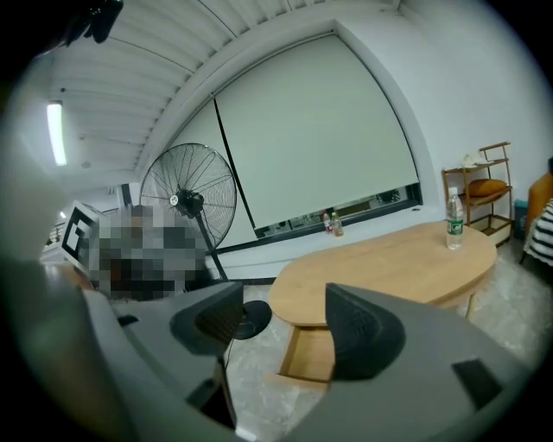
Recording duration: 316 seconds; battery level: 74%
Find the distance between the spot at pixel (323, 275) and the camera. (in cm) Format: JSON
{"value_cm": 54.7}
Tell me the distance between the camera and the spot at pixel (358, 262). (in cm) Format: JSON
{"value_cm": 53.9}
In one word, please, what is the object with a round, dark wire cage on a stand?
Fan
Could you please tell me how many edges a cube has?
Twelve edges
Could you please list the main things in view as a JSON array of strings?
["table", "fan", "plastic bottle", "window blind", "shelf", "ceiling light", "striped cloth"]
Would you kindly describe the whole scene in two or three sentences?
This is a wide-angle view of an indoor room with white walls, a light wooden table with rounded ends and a large window covered by a pale blind. A tall fan stands to the left of the table, and a small wooden shelf is against the wall on the right. Dark and grey gripper parts fill the bottom of the view, and an area on the left is pixelated.
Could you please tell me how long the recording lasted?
The recording lasted 316 seconds.
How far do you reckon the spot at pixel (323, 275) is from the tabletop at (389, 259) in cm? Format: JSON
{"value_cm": 29.7}
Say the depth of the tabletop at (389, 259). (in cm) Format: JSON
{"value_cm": 45.0}
